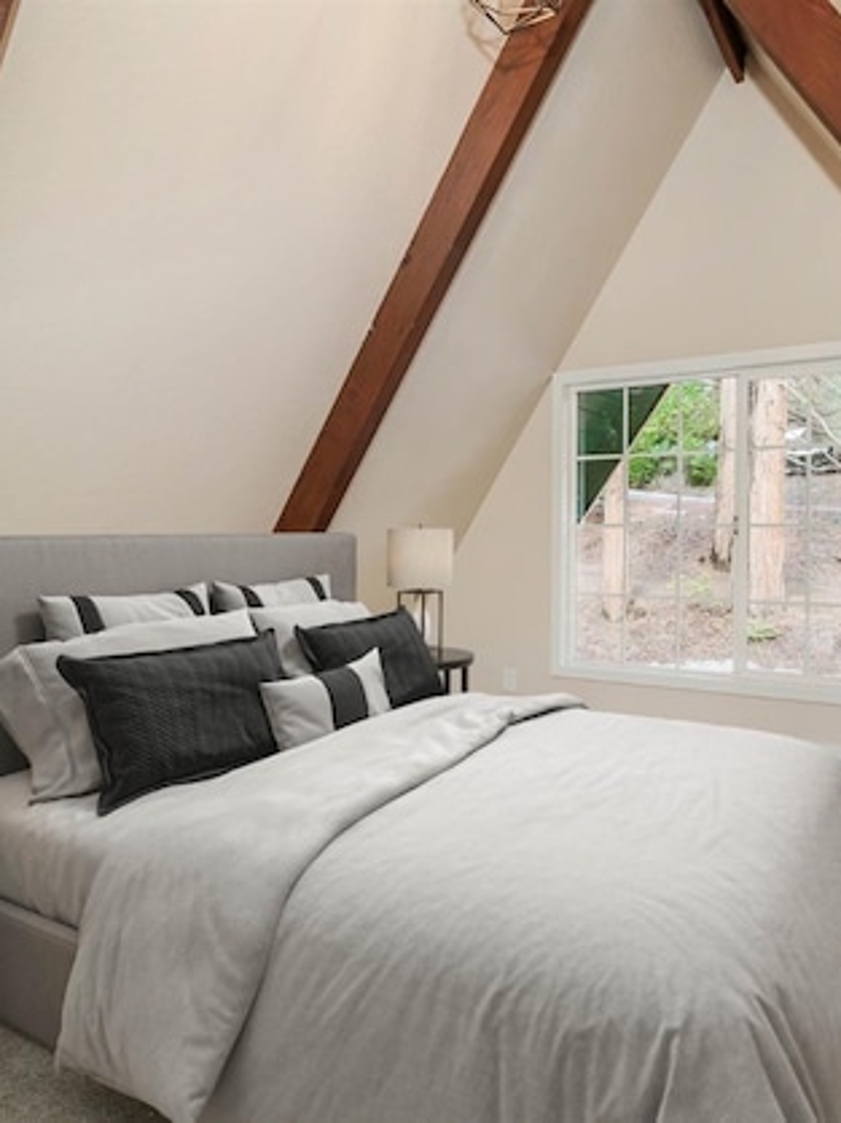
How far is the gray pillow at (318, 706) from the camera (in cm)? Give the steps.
Edges: (268, 719), (385, 682)
Real span ≈ 33.4 cm
Span in the image = sqrt((385 - 268)^2 + (719 - 682)^2) = 123 px
Focal length ≈ 920 px
Distance from the camera = focal length * real span / span in the image = 920 * 33.4 / 123 = 249.8 cm
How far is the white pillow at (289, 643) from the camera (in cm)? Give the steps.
Edges: (256, 627), (370, 616)
Real span ≈ 35.8 cm
Span in the image = sqrt((370 - 256)^2 + (627 - 616)^2) = 115 px
Distance from the camera = focal length * real span / span in the image = 920 * 35.8 / 115 = 286.4 cm
